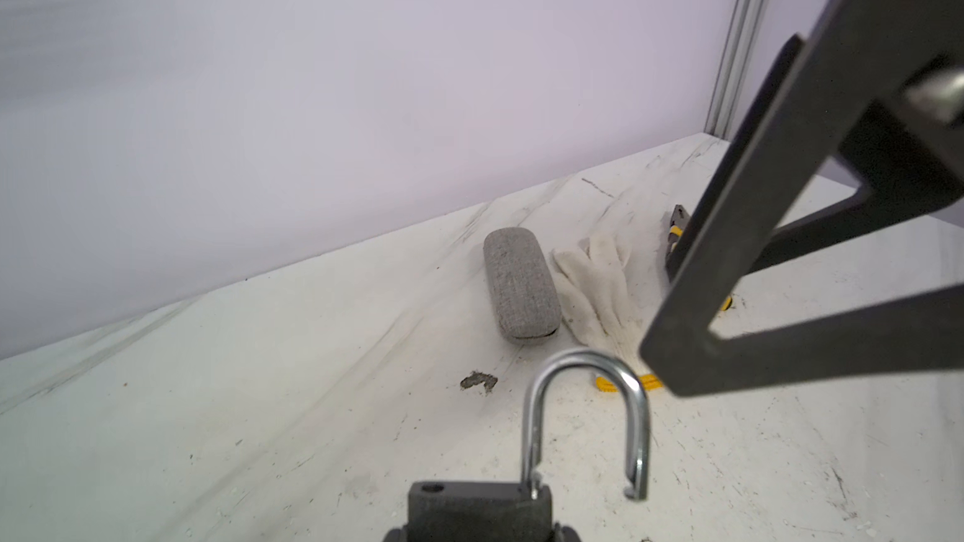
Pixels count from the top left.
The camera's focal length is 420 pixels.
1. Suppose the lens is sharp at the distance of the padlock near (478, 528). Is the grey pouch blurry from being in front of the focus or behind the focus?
behind the focus
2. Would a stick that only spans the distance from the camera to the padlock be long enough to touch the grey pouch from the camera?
no
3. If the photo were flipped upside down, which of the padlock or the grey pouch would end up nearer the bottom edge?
the grey pouch
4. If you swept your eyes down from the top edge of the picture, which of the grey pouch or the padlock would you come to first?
the grey pouch
